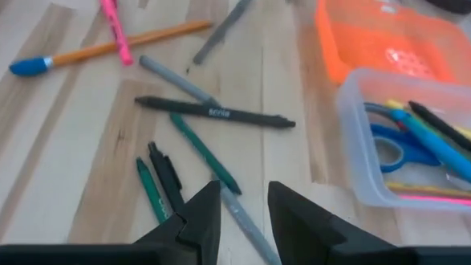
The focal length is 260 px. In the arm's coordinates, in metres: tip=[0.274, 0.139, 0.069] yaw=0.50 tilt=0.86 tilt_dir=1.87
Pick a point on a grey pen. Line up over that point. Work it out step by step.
Grey pen: at (243, 223)
Going straight down, the gripper lands at: (207, 229)
Gap right in the picture: about 0.027 m
Gap up in the picture: about 0.005 m
Picture right, in the arm's axes = (cos(yaw), sin(yaw)) = (cos(0.50), sin(0.50)) = (0.878, 0.479)
Picture up, in the arm's axes = (-sin(yaw), cos(yaw)) = (-0.479, 0.878)
Move = gap right * picture right + gap up * picture up = 0.027 * (0.878, 0.479) + 0.005 * (-0.479, 0.878) = (0.021, 0.017) m
New position = tip + move = (0.274, 0.139) + (0.021, 0.017) = (0.295, 0.156) m
Length of the move = sqrt(0.021^2 + 0.017^2) = 0.027 m
Lined up before moving (within 0.02 m)? 0.027 >= 0.02, so no
